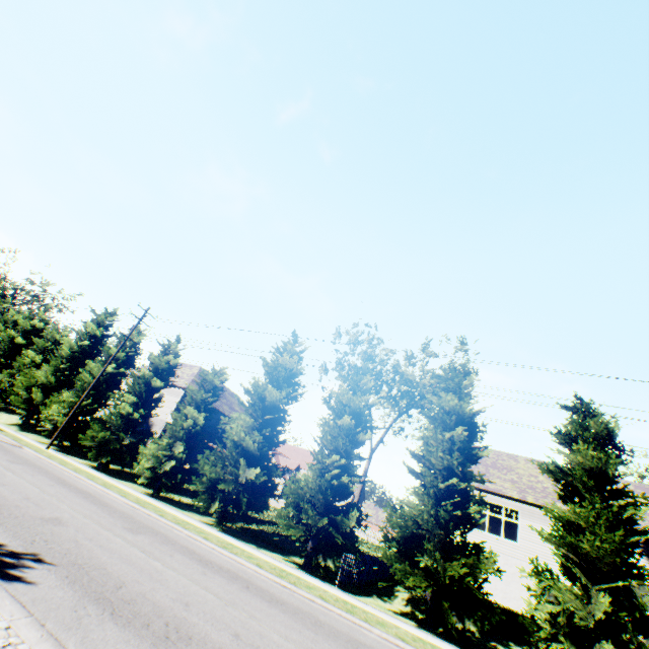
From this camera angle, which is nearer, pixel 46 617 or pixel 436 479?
pixel 46 617

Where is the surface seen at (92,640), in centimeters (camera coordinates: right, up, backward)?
(-311, -424, -436)

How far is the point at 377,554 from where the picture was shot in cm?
2338

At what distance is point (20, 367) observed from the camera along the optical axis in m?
31.3

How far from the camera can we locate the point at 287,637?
6.95m

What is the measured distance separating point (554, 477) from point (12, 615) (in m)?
17.5

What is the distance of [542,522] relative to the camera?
20938 millimetres

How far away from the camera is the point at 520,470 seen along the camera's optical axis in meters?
25.4

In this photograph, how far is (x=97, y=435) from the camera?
21953 millimetres

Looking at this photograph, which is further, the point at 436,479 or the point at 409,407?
the point at 409,407

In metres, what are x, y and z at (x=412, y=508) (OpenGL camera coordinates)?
(3.91, -8.20, -14.46)

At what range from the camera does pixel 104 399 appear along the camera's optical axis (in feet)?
86.4

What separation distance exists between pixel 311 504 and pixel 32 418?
2704 centimetres

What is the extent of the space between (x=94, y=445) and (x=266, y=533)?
12943 mm

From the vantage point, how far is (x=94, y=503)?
12.2m

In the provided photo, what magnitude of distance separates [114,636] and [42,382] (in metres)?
31.7

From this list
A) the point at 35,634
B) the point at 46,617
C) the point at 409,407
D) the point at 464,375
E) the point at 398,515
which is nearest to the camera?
the point at 35,634

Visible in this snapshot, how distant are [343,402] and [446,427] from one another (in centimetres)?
561

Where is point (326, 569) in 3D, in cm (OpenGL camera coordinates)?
(7, -1122, -1487)

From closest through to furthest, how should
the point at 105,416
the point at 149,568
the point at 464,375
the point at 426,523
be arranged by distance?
the point at 149,568, the point at 426,523, the point at 464,375, the point at 105,416

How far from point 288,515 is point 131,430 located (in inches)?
602

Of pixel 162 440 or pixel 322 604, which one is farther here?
pixel 162 440

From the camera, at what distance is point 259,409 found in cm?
2062
